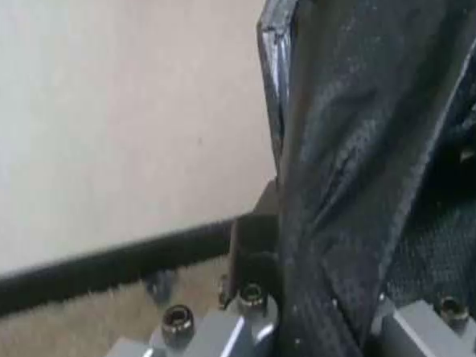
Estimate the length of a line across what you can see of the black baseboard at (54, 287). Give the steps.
Real span: about 4.6 cm
Endpoints: (48, 265), (58, 301)
Span in the image = sqrt((58 - 48)^2 + (301 - 265)^2) = 37 px
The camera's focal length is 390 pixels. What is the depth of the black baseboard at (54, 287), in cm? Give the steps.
Depth = focal length * real span / span in the image = 390 * 4.6 / 37 = 48.5 cm
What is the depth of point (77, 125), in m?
0.421
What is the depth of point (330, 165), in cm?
10.3
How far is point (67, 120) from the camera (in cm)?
41.3
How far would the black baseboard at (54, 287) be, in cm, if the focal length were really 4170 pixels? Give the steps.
Depth = focal length * real span / span in the image = 4170 * 4.6 / 37 = 518.4 cm
